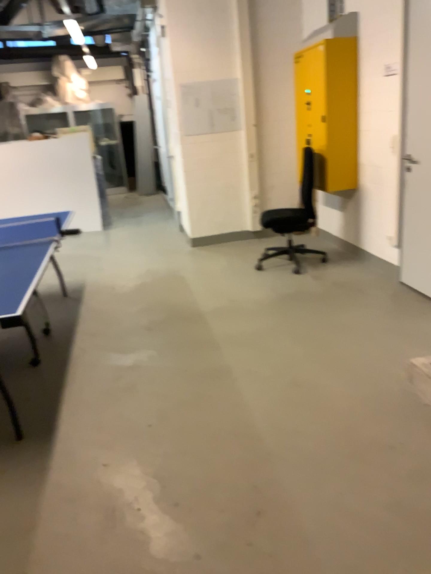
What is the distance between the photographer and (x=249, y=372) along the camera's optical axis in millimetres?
2852

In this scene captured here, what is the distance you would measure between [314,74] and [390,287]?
2017 mm

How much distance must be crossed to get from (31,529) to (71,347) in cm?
161

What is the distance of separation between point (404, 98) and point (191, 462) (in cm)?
299

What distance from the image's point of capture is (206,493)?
6.39 ft

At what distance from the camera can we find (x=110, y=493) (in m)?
2.00

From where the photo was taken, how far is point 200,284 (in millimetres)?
4422

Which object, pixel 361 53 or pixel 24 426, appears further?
pixel 361 53

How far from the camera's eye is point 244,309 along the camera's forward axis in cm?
377

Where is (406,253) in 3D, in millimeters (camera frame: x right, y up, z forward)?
(1483, 212, 3723)

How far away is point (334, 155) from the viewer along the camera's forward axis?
14.5 feet

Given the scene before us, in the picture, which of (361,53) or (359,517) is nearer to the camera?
(359,517)

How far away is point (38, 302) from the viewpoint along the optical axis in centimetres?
380

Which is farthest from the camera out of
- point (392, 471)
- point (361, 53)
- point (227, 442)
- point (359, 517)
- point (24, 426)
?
point (361, 53)

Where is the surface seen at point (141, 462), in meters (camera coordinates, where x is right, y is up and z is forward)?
(-0.33, -0.82, 2.17)

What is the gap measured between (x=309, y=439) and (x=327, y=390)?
44 centimetres

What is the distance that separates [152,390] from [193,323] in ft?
3.06

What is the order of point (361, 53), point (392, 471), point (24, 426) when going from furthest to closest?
1. point (361, 53)
2. point (24, 426)
3. point (392, 471)

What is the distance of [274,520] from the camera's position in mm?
1790

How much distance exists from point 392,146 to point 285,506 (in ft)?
9.79

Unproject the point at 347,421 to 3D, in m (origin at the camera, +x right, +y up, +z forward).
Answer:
(0.64, -0.68, 2.32)

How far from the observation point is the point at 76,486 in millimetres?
2057

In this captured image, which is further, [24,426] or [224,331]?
[224,331]
